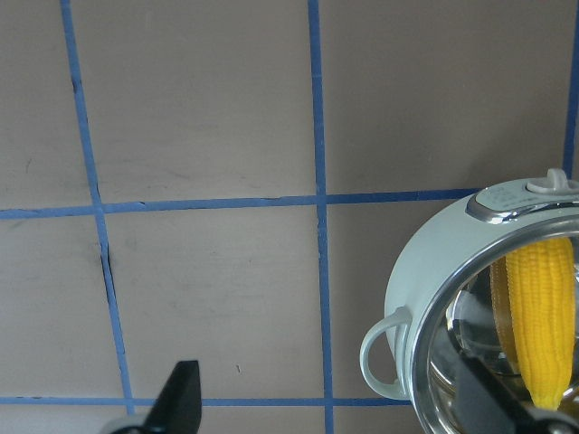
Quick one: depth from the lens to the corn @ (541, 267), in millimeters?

338

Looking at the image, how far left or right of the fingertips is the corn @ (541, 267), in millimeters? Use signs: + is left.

-190

